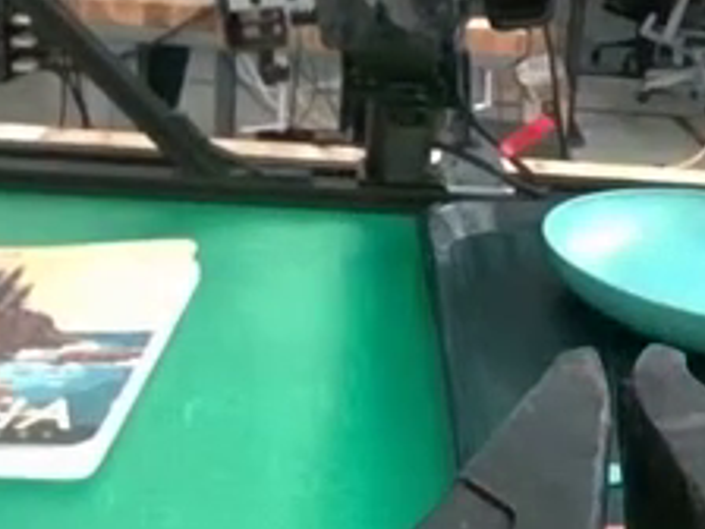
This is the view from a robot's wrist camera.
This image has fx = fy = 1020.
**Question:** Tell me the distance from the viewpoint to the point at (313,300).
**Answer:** Around 0.61 metres

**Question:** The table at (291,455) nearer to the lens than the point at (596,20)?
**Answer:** Yes

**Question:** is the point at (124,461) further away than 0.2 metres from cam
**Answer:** Yes

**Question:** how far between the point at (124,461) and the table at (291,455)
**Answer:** Around 0.07 metres

